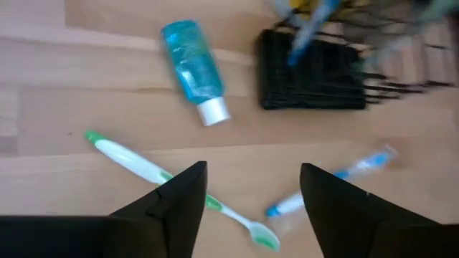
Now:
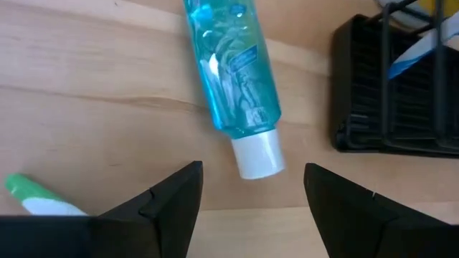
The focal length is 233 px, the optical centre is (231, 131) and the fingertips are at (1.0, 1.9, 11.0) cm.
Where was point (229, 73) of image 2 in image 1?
[192, 69]
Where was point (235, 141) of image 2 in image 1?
[198, 106]
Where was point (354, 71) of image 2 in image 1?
[268, 62]
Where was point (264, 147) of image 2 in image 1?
[214, 107]
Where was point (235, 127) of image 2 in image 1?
[199, 96]
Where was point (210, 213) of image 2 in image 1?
[189, 149]
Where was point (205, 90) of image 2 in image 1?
[180, 80]
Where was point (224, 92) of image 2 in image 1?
[190, 80]
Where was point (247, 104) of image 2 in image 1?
[203, 84]
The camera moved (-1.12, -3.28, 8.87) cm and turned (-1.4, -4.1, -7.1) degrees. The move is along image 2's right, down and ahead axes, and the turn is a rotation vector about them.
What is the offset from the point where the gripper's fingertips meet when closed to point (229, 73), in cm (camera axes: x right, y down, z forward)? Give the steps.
Match in image 1: (192, 69)
Lens distortion: small
Corrected for the turn = (192, 69) rotated by (1.4, 4.1, 7.1) degrees = (217, 60)
Shift in y = 60 - 73 = -13 px
Pixels from centre = 60 - 131 = -71 px
Depth = (focal length * move down - pixels from centre * move ahead) / shift = (233 * (-3.28) - (-71) * 8.87) / (-13) = (-764.24 - (-629.77)) / (-13) = -134.47 / (-13) = 10.3 cm
Right of the camera = (x - centre x) * depth / focal length = (229 - 231) * 10.3 / 233 = -0.1 cm
Down from the camera = (y - centre y) * depth / focal length = (73 - 131) * 10.3 / 233 = -2.6 cm
From the fingertips = (right, down, depth) - fingertips = (-0.1, -2.6, 10.3) - (1.0, 1.9, 11.0) = (-1.1, -4.5, -0.7) cm
Would closing now pinch that exact spot? no
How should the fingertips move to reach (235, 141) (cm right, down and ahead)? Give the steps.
Match in image 1: (198, 106)
Lens distortion: small
Corrected for the turn = (198, 106) rotated by (1.4, 4.1, 7.1) degrees = (218, 98)
Shift in y = 98 - 141 = -43 px
Pixels from centre = 98 - 131 = -33 px
Depth = (focal length * move down - pixels from centre * move ahead) / shift = (233 * (-3.28) - (-33) * 8.87) / (-43) = (-764.24 - (-292.71)) / (-43) = -471.53 / (-43) = 11.0 cm
Right of the camera = (x - centre x) * depth / focal length = (235 - 231) * 11.0 / 233 = 0.2 cm
Down from the camera = (y - centre y) * depth / focal length = (141 - 131) * 11.0 / 233 = 0.5 cm
From the fingertips = (right, down, depth) - fingertips = (0.2, 0.5, 11.0) - (1.0, 1.9, 11.0) = (-0.8, -1.4, 0.0) cm
Would closing now pinch that exact spot? maybe
